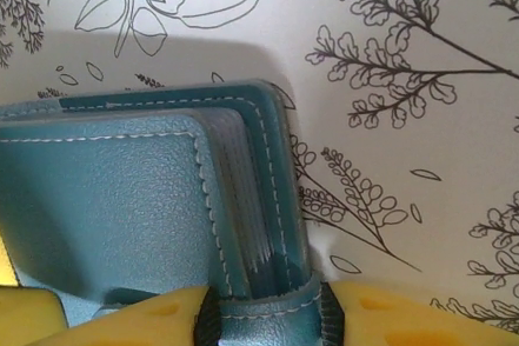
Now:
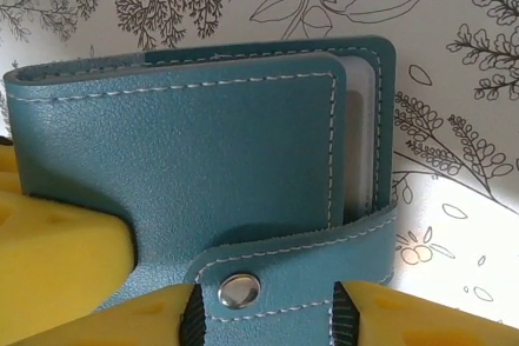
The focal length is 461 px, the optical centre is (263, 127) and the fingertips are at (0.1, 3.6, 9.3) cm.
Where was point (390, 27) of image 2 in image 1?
[233, 33]
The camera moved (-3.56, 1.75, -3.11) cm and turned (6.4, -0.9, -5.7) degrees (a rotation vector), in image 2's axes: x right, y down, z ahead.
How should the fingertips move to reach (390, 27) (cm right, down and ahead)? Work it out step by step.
Same point in image 1: (233, 33)
Lens distortion: small
Corrected for the turn = (233, 33) rotated by (-6.4, 0.9, 5.7) degrees = (247, 84)
Shift in x = 247 - 390 = -143 px
Pixels from centre = 247 - 263 = -16 px
Depth = (focal length * move right - pixels from centre * move ahead) / shift = (461 * (-3.56) - (-16) * (-3.11)) / (-143) = (-1641.16 - 49.76) / (-143) = -1690.92 / (-143) = 11.8 cm
Right of the camera = (x - centre x) * depth / focal length = (390 - 263) * 11.8 / 461 = 3.3 cm
Down from the camera = (y - centre y) * depth / focal length = (27 - 127) * 11.8 / 461 = -2.6 cm
Offset = (right, down, depth) - fingertips = (3.3, -2.6, 11.8) - (0.1, 3.6, 9.3) = (3.2, -6.2, 2.5) cm
Would closing now pinch that exact spot? no
